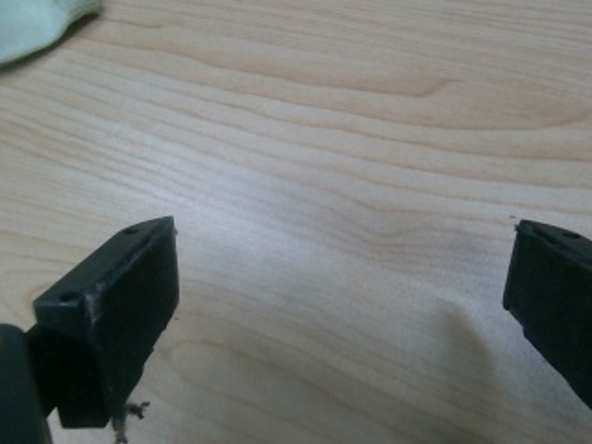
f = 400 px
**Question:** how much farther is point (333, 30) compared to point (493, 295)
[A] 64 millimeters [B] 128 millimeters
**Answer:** [A]

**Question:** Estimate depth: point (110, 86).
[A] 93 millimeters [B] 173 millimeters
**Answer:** [B]

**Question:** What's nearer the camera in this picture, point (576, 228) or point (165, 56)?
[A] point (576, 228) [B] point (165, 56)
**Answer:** [A]

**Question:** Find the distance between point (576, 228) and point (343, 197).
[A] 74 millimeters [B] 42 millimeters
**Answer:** [A]

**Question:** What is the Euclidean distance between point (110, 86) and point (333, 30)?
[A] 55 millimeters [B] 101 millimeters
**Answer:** [B]

